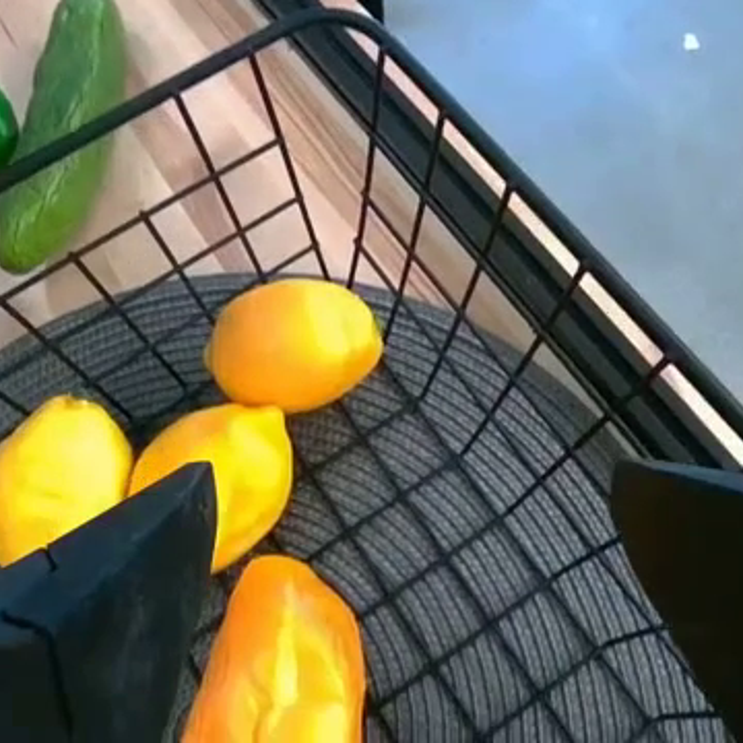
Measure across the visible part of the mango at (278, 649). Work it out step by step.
Real size: about 4.7 cm
Endpoints: (211, 649), (362, 649)
Size in the image = 362 - 211 = 151 px
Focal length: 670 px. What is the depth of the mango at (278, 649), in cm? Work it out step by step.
Distance = focal length * real size / size in the image = 670 * 4.7 / 151 = 20.9 cm
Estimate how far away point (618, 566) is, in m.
0.252
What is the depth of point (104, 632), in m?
0.067
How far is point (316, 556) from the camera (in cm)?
26.2
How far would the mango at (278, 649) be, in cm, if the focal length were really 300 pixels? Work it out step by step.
Distance = focal length * real size / size in the image = 300 * 4.7 / 151 = 9.3 cm
